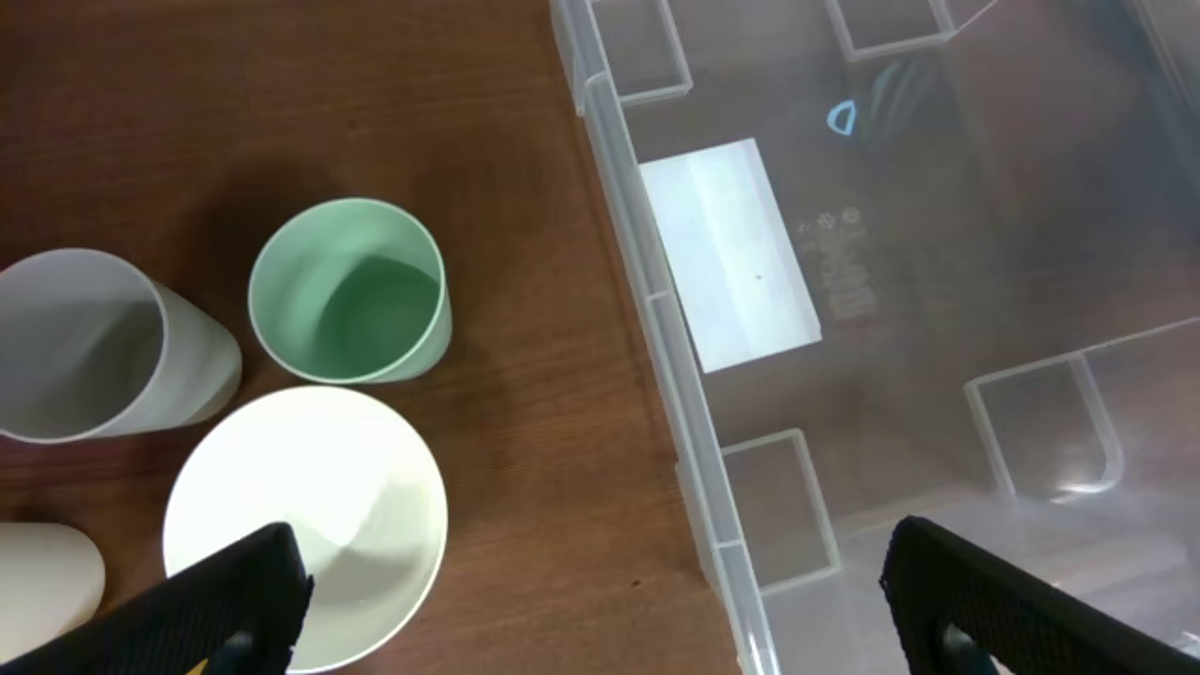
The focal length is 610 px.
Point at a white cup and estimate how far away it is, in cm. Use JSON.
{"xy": [119, 359], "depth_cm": 30.2}
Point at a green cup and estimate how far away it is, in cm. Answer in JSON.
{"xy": [347, 278], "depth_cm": 30.5}
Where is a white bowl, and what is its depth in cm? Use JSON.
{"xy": [314, 460], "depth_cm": 30.5}
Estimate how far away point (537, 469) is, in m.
0.319
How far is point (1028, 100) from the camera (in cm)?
37.9
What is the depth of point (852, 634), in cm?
31.3
